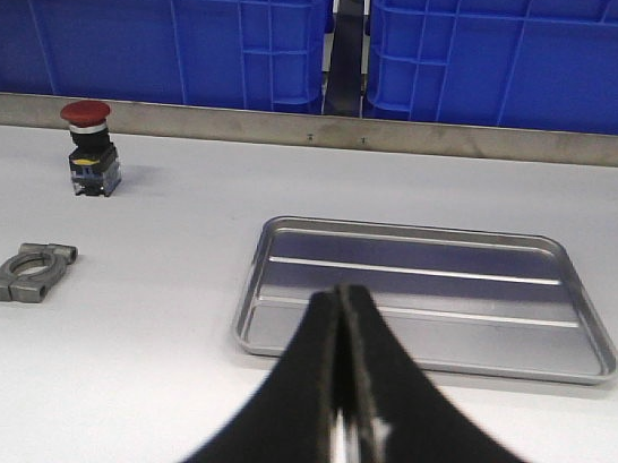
Query: A hand reaching in from which edge of the photo is more likely to knock the clamp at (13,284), left or right? Format: JSON
Result: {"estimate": "left"}
Query: Which half, bottom or top, does the tray at (475,303) occupy after the frame is given a three-quarter turn anticlockwise? Format: JSON
Result: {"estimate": "bottom"}
